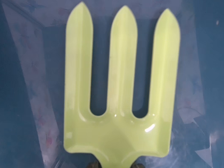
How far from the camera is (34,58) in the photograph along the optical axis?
9.2cm

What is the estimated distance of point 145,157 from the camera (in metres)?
0.099

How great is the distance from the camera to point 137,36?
0.298 feet

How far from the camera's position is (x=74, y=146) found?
8.7 centimetres

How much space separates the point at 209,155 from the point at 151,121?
0.181ft

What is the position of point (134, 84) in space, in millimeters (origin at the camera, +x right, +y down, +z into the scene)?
(15, 0, 92)

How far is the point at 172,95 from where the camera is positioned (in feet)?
0.289

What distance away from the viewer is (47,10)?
0.090m

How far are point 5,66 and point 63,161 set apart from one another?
71mm

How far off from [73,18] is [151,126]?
0.256 ft

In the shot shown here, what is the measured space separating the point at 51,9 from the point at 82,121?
68 mm

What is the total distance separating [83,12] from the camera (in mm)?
85

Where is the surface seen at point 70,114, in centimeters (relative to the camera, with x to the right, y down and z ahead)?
(-2.6, 1.8, 8.7)

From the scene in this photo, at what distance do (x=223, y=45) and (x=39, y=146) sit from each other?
139 mm

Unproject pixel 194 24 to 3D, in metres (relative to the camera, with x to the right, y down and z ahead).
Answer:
(0.054, -0.036, 0.093)

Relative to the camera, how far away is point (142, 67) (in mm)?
92

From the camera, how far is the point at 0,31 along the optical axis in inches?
3.54

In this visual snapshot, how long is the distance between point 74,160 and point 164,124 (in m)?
0.066
